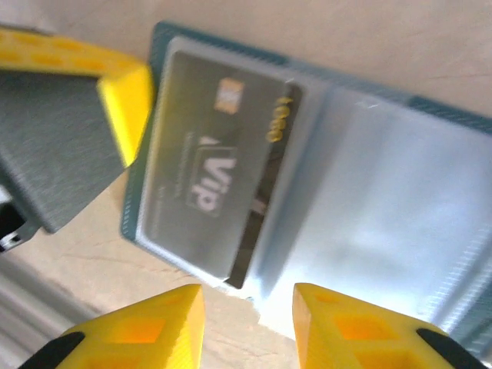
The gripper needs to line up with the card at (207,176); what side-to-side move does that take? Probably 0.016 metres left.
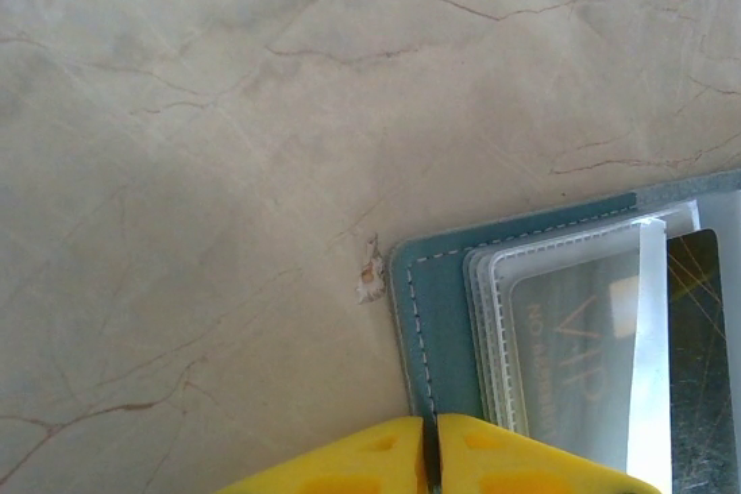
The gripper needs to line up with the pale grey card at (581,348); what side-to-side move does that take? Probably 0.029 metres right.
